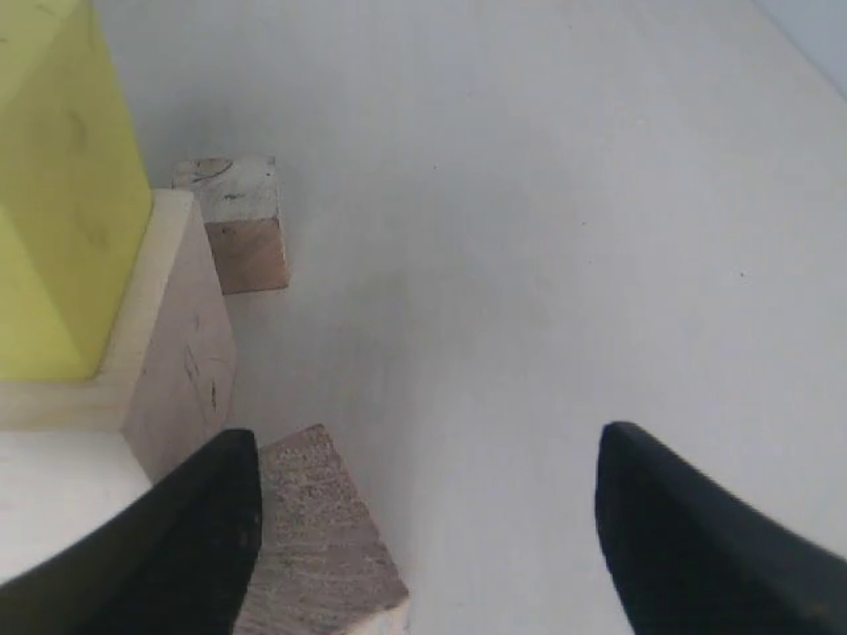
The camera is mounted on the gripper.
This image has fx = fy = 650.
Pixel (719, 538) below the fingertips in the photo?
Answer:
yes
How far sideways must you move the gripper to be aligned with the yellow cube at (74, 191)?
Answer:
left 7.2 cm
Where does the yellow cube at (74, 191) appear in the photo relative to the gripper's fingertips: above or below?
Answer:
above
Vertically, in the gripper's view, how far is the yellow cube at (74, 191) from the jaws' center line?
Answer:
up 4.6 cm
